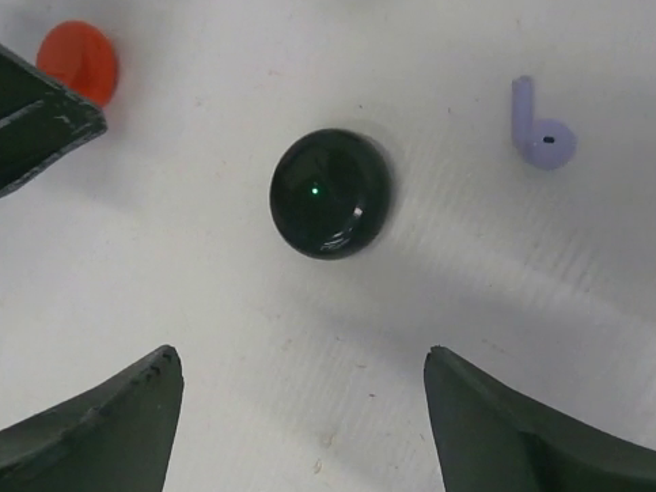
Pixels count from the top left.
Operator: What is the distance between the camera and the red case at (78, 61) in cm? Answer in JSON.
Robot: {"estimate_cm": 25.9}
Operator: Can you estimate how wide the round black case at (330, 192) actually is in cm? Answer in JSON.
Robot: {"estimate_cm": 4.6}
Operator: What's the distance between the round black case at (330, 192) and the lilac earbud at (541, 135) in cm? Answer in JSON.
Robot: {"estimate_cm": 7.1}
